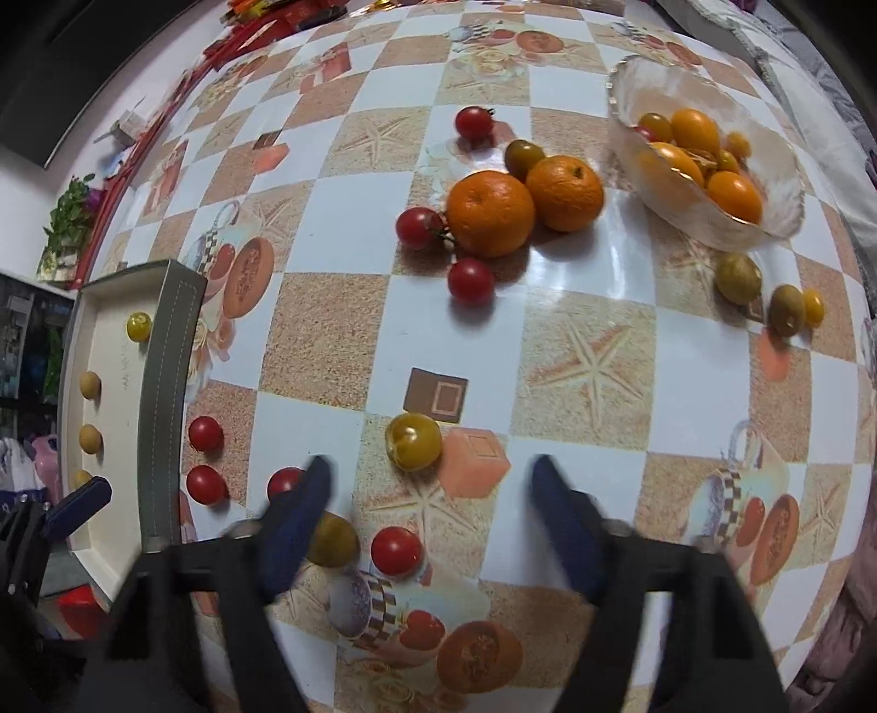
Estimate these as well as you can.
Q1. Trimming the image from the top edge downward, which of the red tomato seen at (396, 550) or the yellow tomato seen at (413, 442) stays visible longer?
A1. the red tomato

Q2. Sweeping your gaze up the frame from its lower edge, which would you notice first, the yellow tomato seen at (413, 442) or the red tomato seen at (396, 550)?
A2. the red tomato

